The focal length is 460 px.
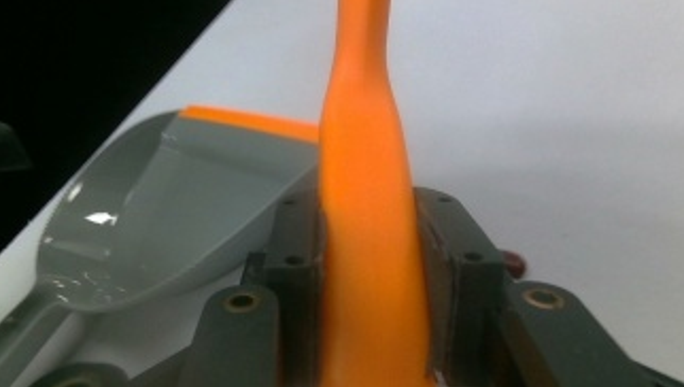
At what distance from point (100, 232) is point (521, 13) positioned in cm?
26.9

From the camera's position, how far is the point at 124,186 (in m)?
0.308

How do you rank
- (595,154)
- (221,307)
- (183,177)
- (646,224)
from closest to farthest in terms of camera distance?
(221,307) → (646,224) → (595,154) → (183,177)

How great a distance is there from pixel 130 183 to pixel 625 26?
0.296 m

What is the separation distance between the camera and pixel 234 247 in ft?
0.665

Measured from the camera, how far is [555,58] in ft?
0.693

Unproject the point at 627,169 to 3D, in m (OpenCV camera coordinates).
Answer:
(0.099, -0.008, 0.164)

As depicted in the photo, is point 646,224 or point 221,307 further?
point 646,224

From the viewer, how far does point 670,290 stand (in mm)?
135

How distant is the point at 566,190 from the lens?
0.555 ft

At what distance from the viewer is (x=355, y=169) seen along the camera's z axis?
0.087 m

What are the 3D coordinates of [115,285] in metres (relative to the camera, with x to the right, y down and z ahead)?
(-0.121, 0.050, 0.241)

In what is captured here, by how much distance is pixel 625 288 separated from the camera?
14.0 cm

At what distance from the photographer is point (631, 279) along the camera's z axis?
14.1 cm

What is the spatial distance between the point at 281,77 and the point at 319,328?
26.5 centimetres

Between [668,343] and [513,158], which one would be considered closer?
[668,343]

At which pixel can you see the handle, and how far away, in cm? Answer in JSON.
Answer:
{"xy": [368, 209], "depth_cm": 8.5}

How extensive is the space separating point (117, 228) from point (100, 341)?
3.00 inches
